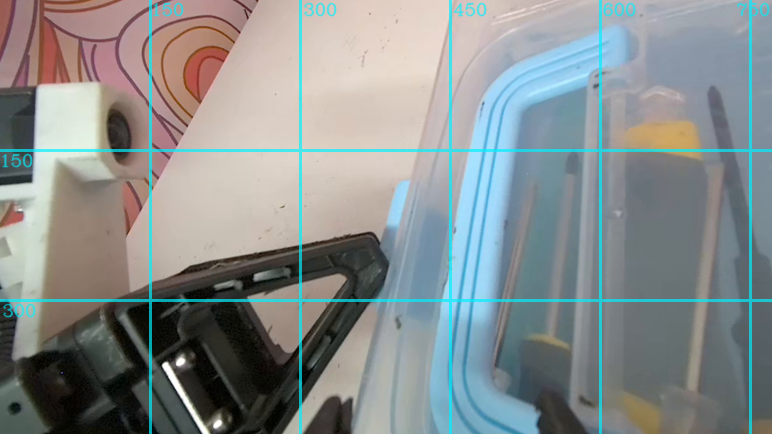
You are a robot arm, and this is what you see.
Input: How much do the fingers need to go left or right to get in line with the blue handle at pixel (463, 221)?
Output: right by 11 millimeters
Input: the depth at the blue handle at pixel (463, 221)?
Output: about 145 millimeters
